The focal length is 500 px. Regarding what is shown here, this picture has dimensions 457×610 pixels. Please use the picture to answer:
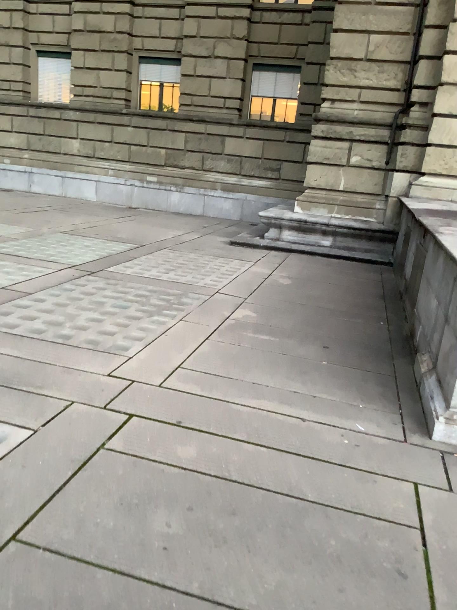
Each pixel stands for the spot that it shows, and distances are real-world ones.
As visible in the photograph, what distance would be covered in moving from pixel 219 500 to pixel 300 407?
121 centimetres

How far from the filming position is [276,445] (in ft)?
9.84

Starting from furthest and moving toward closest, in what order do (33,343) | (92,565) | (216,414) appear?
(33,343) > (216,414) > (92,565)

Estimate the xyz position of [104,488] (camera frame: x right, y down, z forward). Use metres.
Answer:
(-0.60, 0.92, 2.44)

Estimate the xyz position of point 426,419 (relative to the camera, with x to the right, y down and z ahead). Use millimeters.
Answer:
(1381, 842, 3514)

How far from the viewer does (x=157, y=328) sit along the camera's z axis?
4.74 meters

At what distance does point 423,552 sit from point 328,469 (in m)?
0.67

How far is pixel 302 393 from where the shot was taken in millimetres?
3738

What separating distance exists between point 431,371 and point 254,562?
2.60 m

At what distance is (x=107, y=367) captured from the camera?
379 cm

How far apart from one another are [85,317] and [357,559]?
3.43 metres

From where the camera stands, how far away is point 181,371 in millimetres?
3877

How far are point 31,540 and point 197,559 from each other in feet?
2.26

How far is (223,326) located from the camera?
4.97 m

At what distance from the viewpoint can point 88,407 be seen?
125 inches

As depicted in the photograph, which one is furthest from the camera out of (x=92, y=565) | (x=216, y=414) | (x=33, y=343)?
(x=33, y=343)

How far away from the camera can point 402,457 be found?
301cm

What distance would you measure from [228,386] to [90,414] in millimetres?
1056

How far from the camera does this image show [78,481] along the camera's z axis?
247 centimetres

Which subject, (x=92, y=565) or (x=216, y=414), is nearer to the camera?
(x=92, y=565)

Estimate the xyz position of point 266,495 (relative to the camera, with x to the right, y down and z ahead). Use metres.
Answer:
(0.20, 0.99, 2.54)
